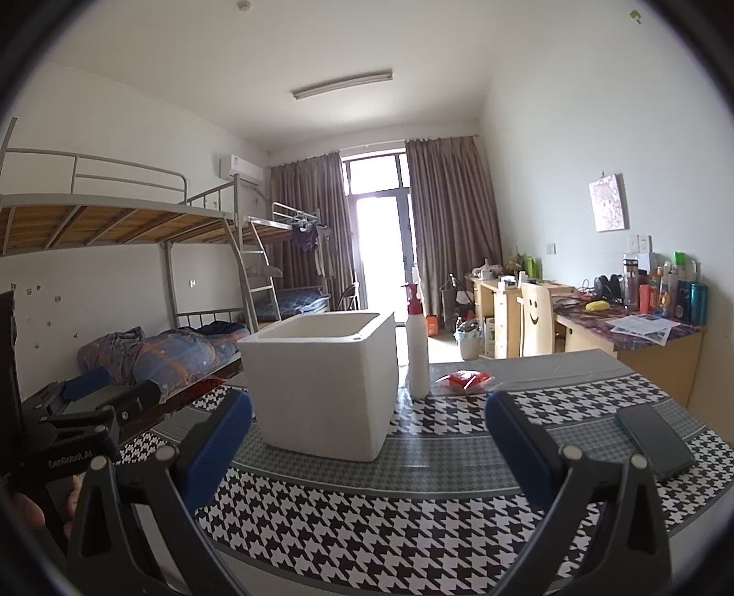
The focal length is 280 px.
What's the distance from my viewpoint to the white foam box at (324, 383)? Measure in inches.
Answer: About 11.8 inches.
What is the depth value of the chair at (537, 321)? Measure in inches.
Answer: The chair at (537, 321) sits about 43.5 inches away.
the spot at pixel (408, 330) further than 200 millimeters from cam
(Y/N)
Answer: Y
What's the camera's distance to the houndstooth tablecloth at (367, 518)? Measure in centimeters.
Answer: Looks like 22.1 centimeters.
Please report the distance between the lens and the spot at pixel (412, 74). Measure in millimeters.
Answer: Looks like 2273 millimeters.
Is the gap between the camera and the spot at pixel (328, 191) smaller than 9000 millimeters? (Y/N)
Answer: Y
